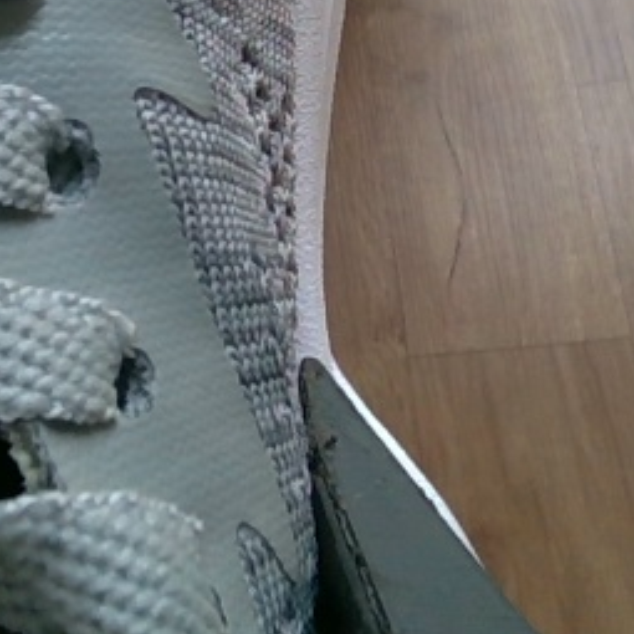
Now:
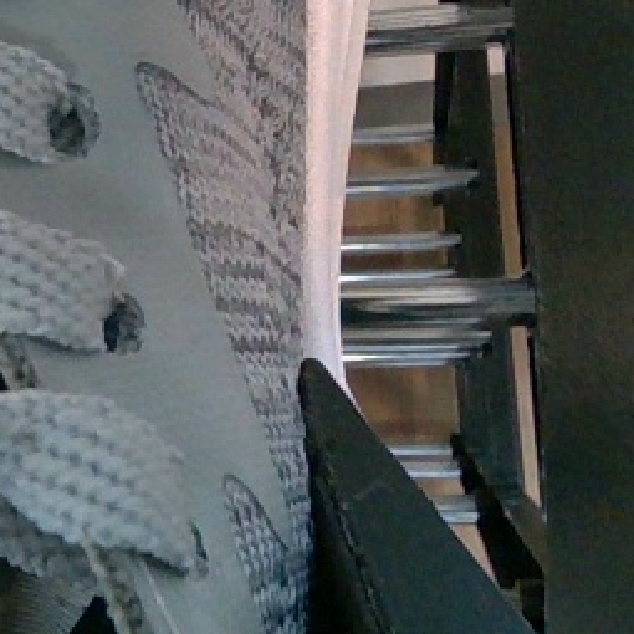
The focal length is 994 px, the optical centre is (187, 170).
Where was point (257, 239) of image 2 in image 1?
moved
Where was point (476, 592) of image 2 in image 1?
on the gripper
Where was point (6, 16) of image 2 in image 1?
moved
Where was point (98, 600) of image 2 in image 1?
on the gripper
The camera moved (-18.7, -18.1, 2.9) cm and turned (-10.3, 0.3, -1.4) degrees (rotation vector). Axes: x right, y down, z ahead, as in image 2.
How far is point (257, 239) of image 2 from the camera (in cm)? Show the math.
Match in image 1: it moved, so can't triangulate
Depth by eye ≈ 8.3 cm
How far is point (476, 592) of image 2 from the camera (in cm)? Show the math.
Match in image 1: it moves with the camera, so can't triangulate
Depth by eye ≈ 6.7 cm
